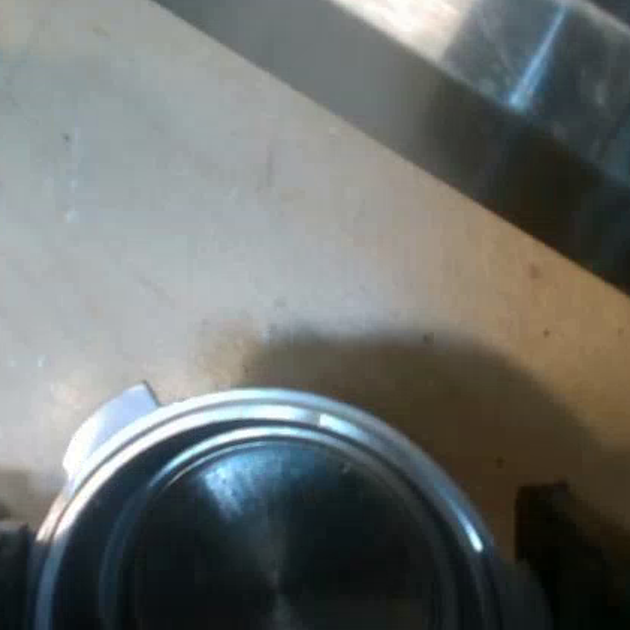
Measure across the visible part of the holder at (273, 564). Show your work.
True size: about 5.3 cm
Edge pixels: (32, 549), (494, 549)
Size in the image = 494 - 32 = 462 px
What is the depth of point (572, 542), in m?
0.103
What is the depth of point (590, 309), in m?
0.134
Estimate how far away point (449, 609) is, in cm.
11.4
